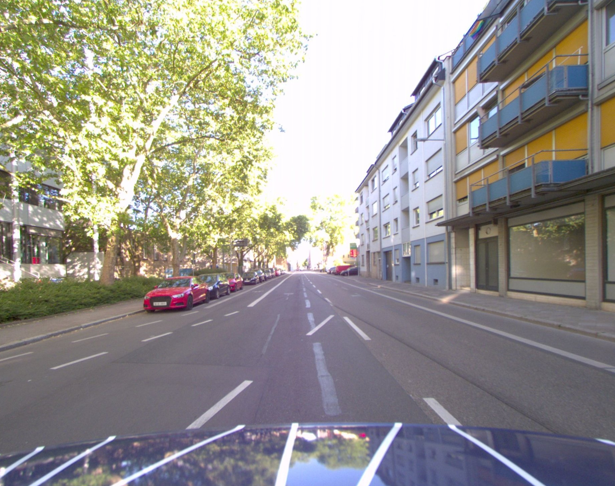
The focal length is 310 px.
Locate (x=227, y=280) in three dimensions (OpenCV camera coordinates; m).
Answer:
(-5.25, 2.49, 19.52)

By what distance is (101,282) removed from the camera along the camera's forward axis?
14.3 m

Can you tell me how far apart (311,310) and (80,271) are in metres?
36.6

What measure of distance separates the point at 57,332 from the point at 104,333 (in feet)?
4.20

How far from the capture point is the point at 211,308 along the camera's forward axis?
13.4m

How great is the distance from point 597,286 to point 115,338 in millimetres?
13754

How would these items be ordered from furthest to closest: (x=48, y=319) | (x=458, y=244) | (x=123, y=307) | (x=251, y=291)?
1. (x=251, y=291)
2. (x=458, y=244)
3. (x=123, y=307)
4. (x=48, y=319)

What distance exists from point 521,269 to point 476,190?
4.48m

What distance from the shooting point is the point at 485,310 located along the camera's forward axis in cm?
1096

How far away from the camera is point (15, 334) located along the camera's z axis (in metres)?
8.02

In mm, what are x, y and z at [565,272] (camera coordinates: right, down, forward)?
(10747, 1289, 13141)

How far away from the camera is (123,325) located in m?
9.89

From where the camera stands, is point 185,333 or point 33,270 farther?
point 33,270

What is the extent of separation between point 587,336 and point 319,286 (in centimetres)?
1972

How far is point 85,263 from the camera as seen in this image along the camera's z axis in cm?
3575

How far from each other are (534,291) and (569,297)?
1.51 metres

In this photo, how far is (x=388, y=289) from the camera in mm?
22321

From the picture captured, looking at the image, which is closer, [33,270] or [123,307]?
[123,307]

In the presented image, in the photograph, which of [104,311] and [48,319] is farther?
[104,311]

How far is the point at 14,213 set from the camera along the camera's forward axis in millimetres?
18500

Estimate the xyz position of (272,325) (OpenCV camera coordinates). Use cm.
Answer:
(-104, 245, 872)

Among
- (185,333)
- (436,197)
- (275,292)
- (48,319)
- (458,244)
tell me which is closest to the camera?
(185,333)

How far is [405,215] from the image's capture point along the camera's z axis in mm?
26689
